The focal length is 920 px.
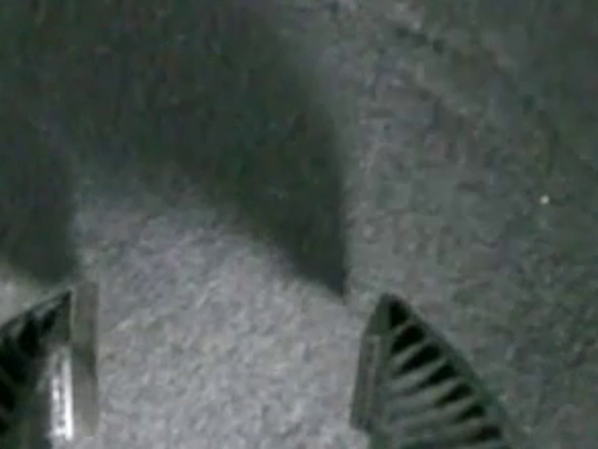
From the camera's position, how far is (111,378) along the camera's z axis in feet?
0.45

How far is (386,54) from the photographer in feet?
0.45

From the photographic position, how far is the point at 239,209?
0.14 m

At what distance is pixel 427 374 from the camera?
118 mm

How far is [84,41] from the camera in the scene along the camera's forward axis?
0.417 ft

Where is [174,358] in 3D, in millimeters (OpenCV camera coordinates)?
(-19, 20, 139)

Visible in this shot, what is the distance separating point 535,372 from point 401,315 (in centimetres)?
3.1

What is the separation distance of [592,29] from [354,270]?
0.161 ft

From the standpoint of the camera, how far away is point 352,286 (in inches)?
5.59

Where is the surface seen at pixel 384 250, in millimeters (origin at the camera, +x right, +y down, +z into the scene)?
(13, 4, 142)

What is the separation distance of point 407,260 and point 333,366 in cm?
2.0

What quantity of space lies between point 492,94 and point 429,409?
0.167 ft

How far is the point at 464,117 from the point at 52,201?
62mm

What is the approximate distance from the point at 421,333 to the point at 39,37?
66 millimetres

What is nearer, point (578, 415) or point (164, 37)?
point (164, 37)

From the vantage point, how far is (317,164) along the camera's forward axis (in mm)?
137

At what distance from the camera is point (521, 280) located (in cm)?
14.7

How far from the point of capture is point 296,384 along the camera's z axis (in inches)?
5.64

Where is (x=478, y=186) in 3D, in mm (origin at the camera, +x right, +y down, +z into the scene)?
(26, -6, 143)

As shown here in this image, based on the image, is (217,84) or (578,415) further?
(578,415)
